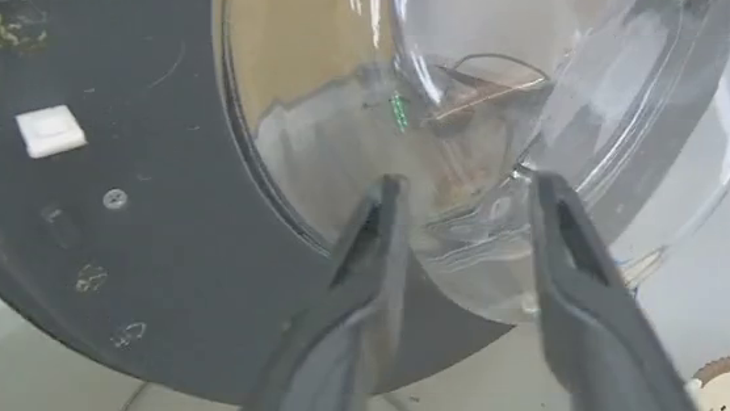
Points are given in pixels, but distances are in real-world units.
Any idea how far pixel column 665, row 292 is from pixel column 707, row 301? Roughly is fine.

Approximately 4 centimetres.

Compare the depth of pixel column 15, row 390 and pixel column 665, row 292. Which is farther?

Pixel column 15, row 390.

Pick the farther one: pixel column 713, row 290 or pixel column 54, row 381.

Pixel column 54, row 381.

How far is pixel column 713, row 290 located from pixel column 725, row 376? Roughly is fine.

Approximately 9 centimetres.

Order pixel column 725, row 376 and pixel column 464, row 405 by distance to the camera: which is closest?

Pixel column 725, row 376.

